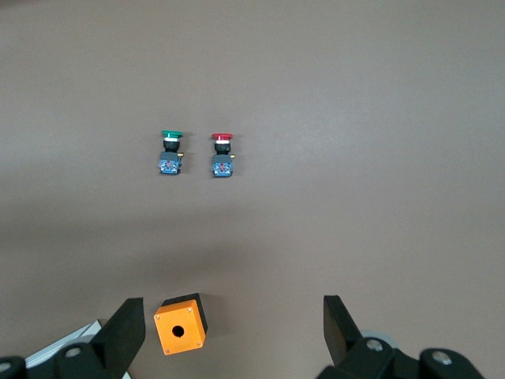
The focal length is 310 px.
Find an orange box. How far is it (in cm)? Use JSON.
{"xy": [179, 319], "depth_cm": 54.3}
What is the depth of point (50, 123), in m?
0.577
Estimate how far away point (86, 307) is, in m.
0.606
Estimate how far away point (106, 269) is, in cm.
59.9
